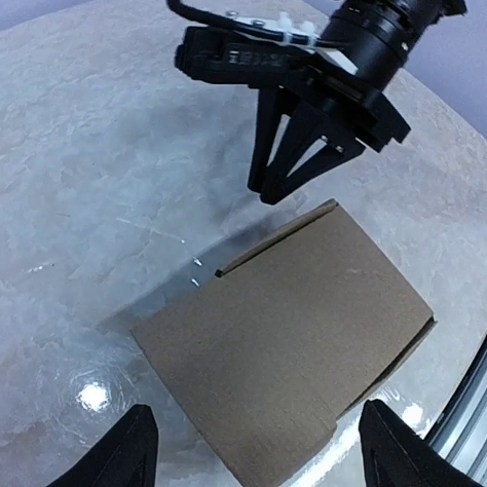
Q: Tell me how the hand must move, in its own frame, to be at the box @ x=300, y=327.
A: 1.0 inches to the right, 1.6 inches down, 3.6 inches forward.
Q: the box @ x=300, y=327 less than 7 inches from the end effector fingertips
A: Yes.
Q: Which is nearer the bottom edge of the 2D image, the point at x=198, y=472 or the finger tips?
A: The point at x=198, y=472.
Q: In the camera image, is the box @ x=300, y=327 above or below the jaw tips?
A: Above.
